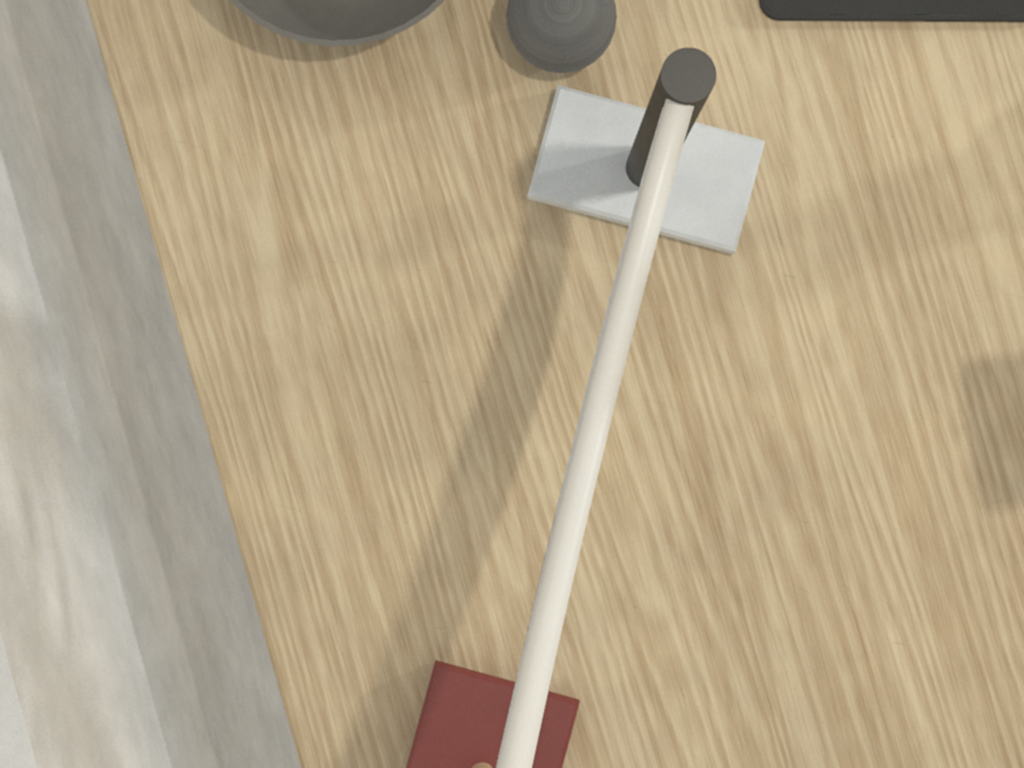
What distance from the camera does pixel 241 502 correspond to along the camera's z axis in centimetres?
91.6

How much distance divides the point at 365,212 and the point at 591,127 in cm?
12.6

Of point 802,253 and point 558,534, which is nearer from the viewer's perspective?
point 558,534

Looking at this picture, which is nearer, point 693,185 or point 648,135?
point 648,135

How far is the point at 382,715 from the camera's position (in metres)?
0.911

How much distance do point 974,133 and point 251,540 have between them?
17.15 inches

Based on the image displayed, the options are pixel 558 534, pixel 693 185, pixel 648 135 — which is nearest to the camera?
pixel 558 534

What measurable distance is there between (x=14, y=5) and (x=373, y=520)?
42.5cm

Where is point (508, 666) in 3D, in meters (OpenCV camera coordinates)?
(-0.002, 0.147, 0.912)

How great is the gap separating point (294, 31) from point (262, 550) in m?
0.267

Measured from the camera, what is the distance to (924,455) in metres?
0.918

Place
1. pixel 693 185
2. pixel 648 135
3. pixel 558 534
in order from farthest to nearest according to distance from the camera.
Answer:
pixel 693 185, pixel 648 135, pixel 558 534

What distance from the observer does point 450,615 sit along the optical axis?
35.97 inches

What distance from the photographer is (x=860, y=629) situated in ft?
2.997

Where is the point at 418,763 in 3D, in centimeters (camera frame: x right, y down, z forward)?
(-4.8, 19.3, 89.5)

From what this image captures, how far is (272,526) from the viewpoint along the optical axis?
36.05 inches

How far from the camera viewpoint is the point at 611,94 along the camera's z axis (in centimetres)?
92.7

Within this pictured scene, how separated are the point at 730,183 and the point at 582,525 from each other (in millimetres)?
313

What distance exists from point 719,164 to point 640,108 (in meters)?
0.050

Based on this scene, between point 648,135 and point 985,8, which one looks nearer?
point 648,135

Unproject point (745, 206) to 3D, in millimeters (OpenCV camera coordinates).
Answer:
(121, -92, 909)

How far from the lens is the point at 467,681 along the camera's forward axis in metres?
0.897

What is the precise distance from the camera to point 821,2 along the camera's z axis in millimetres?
920
